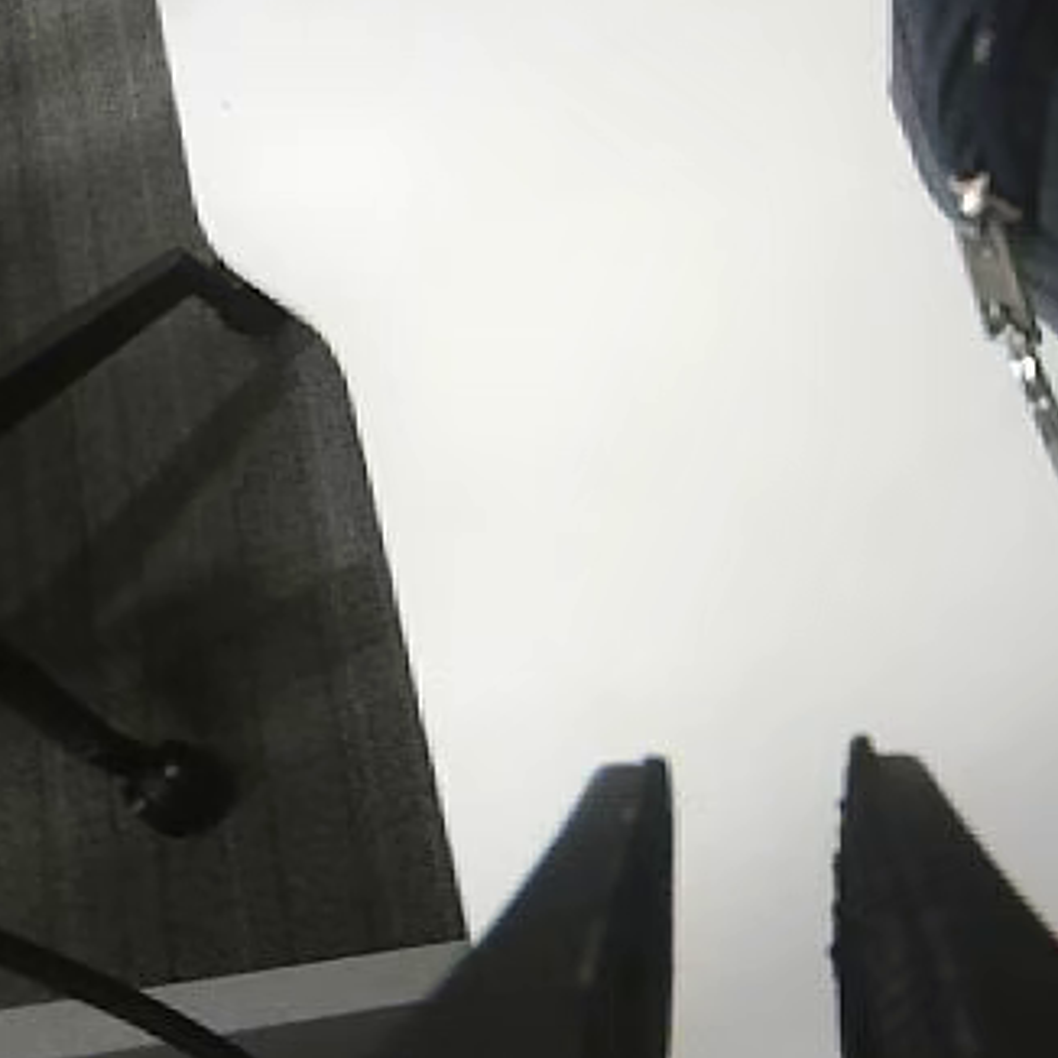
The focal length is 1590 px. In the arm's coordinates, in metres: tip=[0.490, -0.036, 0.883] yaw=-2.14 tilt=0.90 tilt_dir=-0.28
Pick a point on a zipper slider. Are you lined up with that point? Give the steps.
Zipper slider: at (981, 212)
Going straight down, the gripper lands at: (1013, 1020)
Offset right in the image: about 0.021 m, ignoring height (the point only appears left of the landing spot because of the viewpoint)
Offset up in the image: about 0.054 m
Image right, in the arm's axes = (cos(yaw), sin(yaw)) = (cos(-2.14), sin(-2.14)) = (-0.539, -0.842)
Image up, in the arm's axes = (-sin(yaw), cos(yaw)) = (0.842, -0.539)
Move = offset right * image right + offset up * image up = 0.021 * (-0.539, -0.842) + 0.054 * (0.842, -0.539) = (0.034, -0.047) m
Goal = tip + move = (0.490, -0.036) + (0.034, -0.047) = (0.524, -0.083) m
Distance to move = sqrt(0.034^2 + (-0.047)^2) = 0.058 m
Lined up (within 0.02 m)? 0.058 >= 0.02, so no
